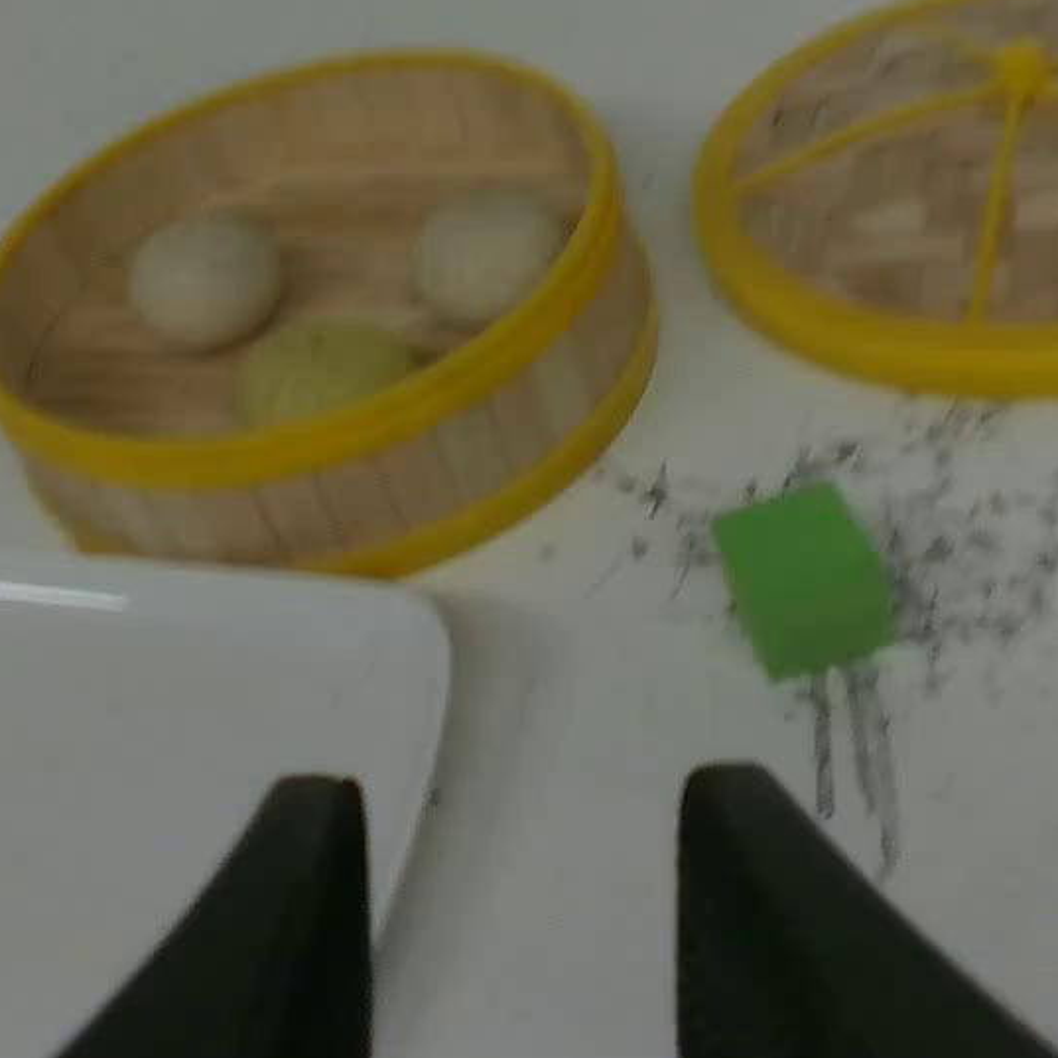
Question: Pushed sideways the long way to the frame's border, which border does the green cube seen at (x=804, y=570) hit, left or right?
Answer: left

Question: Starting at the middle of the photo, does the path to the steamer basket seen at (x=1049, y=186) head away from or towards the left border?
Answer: away from

